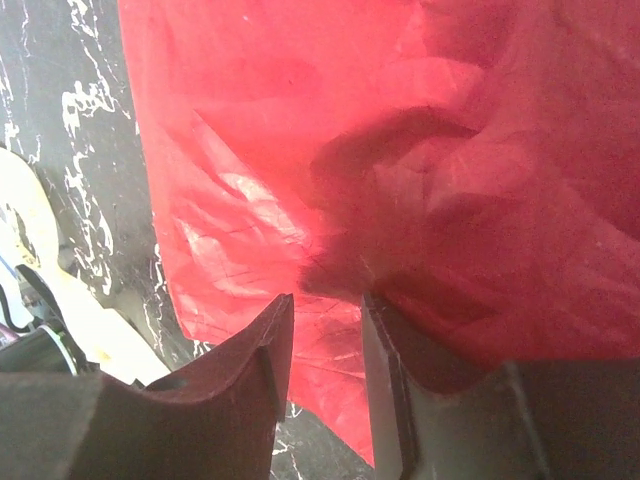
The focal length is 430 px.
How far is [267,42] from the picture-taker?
4.85 inches

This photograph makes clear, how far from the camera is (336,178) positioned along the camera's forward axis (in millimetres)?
124

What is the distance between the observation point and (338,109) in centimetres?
11.5

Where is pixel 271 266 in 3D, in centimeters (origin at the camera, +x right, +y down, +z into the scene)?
(-1.7, 0.9, 15.6)

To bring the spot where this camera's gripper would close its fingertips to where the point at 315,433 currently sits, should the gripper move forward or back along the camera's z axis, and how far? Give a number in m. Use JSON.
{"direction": "forward", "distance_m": 0.062}

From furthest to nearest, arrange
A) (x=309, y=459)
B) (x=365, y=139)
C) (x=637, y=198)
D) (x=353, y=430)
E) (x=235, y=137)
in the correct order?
(x=309, y=459)
(x=353, y=430)
(x=235, y=137)
(x=365, y=139)
(x=637, y=198)

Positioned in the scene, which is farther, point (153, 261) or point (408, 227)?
point (153, 261)

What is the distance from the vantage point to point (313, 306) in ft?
0.516

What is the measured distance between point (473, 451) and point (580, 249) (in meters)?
0.066

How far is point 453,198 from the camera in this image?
10.2 cm

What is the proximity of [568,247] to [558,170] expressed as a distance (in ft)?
0.056

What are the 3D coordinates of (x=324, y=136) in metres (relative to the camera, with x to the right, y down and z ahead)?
(0.001, -0.029, 0.120)

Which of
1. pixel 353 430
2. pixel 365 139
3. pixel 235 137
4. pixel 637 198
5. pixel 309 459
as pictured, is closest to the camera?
pixel 637 198

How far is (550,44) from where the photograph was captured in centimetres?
7.9

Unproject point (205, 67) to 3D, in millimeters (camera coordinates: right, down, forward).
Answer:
(-37, -55, 140)

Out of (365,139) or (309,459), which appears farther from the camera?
(309,459)

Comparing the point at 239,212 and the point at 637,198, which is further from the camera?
the point at 239,212

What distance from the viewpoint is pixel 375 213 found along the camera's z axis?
121 millimetres

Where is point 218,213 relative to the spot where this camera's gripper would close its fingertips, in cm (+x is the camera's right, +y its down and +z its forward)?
(-3.3, -2.9, 0.9)

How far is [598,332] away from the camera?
0.093 metres

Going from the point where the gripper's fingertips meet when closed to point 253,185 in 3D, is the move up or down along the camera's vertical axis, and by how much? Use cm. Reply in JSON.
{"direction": "up", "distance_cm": 3.7}

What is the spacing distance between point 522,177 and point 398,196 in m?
0.032

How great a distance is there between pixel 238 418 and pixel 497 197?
0.071m

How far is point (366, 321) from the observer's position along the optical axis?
0.388ft

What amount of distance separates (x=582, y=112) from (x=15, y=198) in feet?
1.335

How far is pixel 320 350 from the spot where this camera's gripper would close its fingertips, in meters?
0.030

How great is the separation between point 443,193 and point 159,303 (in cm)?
21.3
